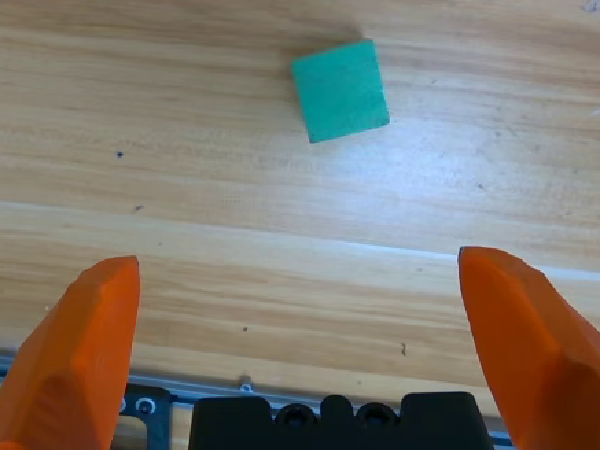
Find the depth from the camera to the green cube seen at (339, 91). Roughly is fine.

approximately 10 in

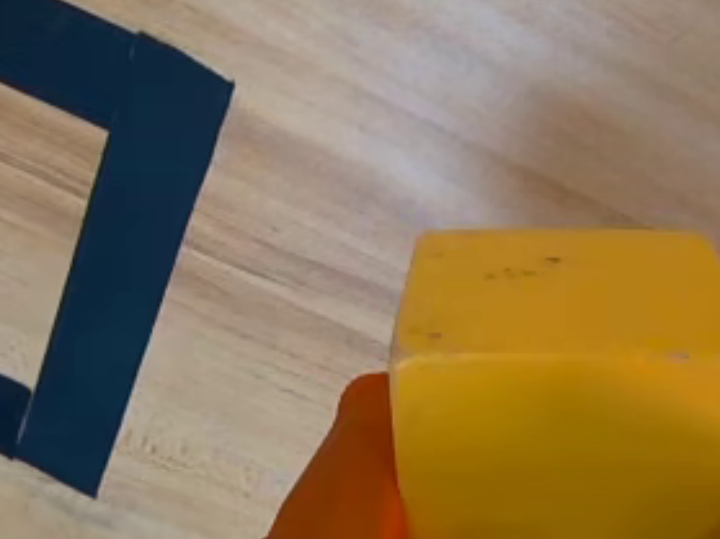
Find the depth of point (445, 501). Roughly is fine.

approximately 5 in

